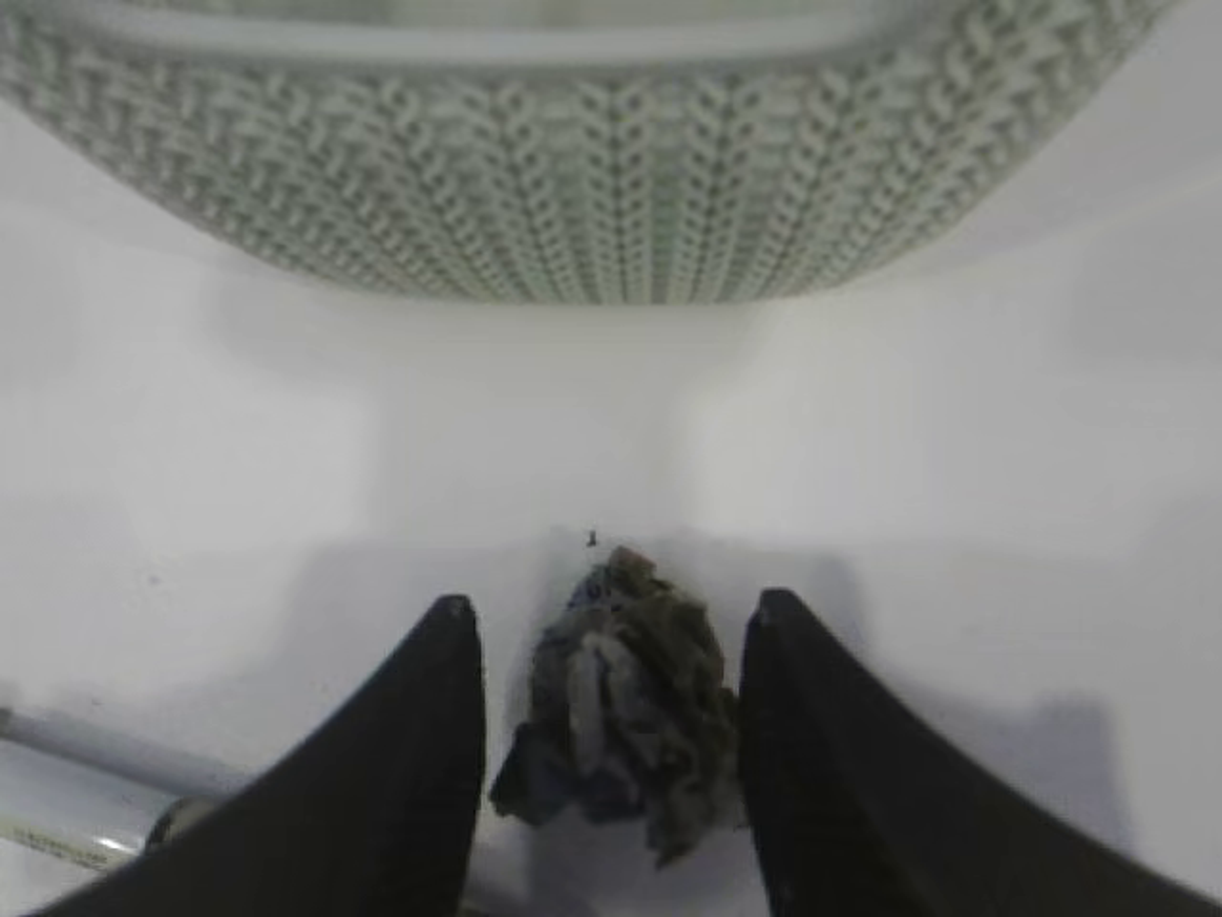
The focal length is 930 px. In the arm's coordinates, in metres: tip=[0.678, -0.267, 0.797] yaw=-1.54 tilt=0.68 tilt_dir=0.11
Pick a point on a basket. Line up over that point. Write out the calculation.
Basket: at (510, 151)
Where the gripper would land: (604, 618)
Offset right in the picture ≈ -0.007 m
Offset up in the picture ≈ 0.045 m
Picture right, in the arm's axes = (cos(yaw), sin(yaw)) = (cos(-1.54), sin(-1.54)) = (0.031, -1.000)
Picture up, in the arm's axes = (-sin(yaw), cos(yaw)) = (1.000, 0.031)
Move = offset right × picture right + offset up × picture up = -0.007 × (0.031, -1.000) + 0.045 × (1.000, 0.031) = (0.045, 0.008) m
Goal = tip + move = (0.678, -0.267) + (0.045, 0.008) = (0.723, -0.259) m
Distance to move = √(0.045² + 0.008²) = 0.046 m
Already lined up (within 0.02 m)? 0.046 ≥ 0.02, so no
